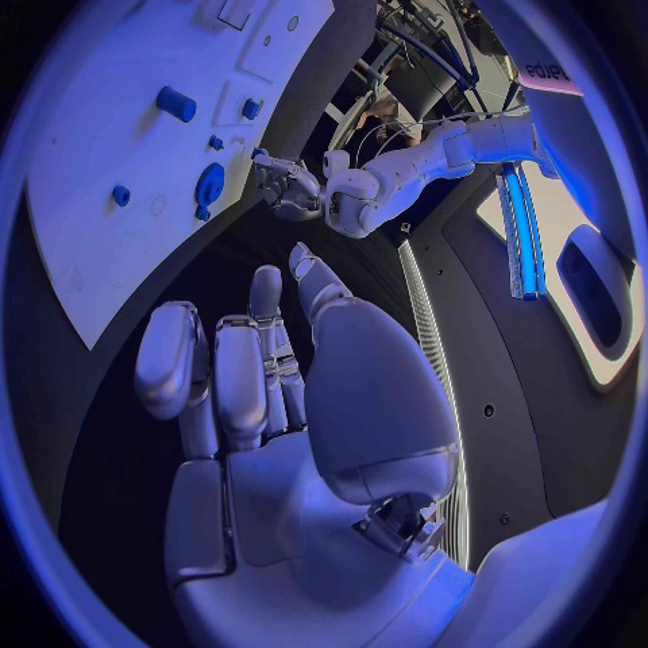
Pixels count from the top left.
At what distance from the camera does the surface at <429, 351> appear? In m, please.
1.544 meters.
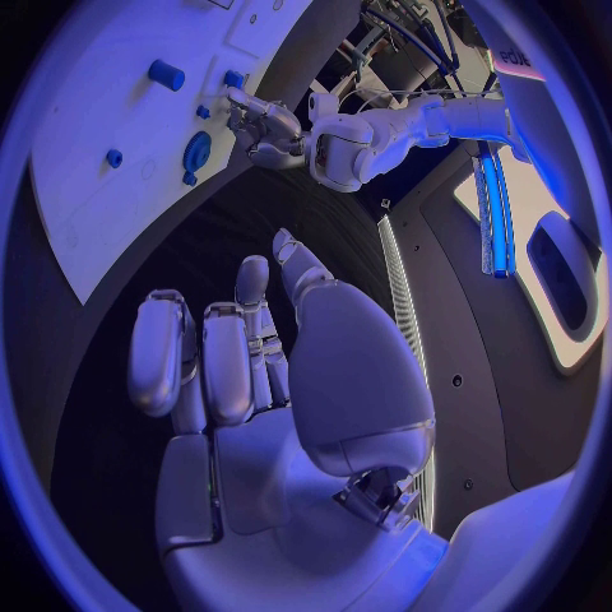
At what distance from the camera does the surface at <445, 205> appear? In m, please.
1.554 meters.
